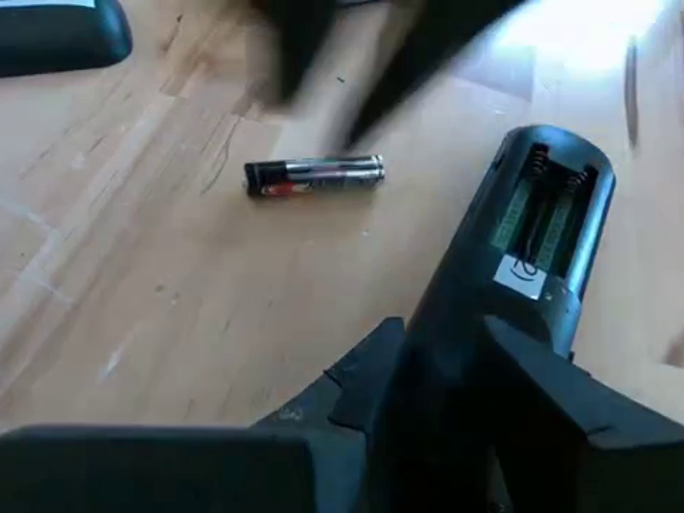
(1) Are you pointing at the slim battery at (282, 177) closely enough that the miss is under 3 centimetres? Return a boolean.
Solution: False
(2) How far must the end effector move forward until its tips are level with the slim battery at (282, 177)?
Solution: 0.044 metres
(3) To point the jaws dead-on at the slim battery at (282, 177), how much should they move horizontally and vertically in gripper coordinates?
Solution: 0.042 metres to the left, then 0.031 metres up
